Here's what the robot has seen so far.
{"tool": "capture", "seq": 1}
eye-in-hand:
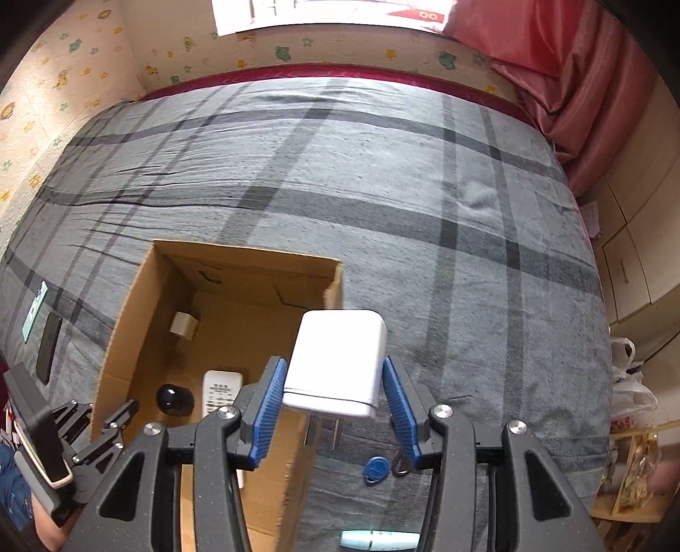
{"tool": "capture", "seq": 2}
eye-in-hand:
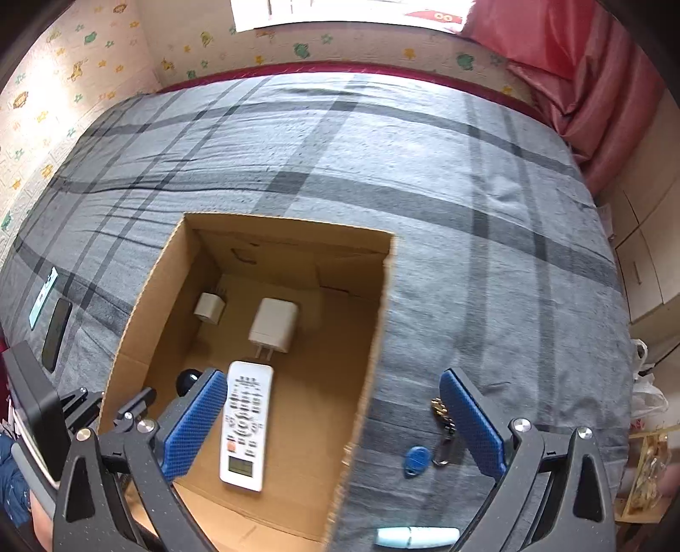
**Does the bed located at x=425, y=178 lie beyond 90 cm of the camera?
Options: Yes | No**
No

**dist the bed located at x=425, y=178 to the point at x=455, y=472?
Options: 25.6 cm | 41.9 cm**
41.9 cm

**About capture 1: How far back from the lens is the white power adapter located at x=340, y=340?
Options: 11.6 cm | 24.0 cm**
11.6 cm

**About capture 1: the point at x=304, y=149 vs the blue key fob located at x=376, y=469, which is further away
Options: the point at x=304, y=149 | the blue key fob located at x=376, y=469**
the point at x=304, y=149

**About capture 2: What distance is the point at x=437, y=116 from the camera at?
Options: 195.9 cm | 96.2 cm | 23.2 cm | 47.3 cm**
47.3 cm

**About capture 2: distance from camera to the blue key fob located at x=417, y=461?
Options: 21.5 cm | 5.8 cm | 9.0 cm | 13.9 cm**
21.5 cm

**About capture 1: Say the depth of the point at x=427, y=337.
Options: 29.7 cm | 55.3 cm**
29.7 cm

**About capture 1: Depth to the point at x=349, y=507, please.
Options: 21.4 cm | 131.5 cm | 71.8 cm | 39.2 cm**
21.4 cm

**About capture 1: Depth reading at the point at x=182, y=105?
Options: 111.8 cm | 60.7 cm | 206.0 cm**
60.7 cm

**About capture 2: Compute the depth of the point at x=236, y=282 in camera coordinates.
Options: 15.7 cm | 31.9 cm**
31.9 cm

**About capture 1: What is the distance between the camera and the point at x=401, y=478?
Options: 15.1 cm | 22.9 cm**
22.9 cm

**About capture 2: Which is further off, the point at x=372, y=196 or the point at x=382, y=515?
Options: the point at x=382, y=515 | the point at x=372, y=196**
the point at x=372, y=196

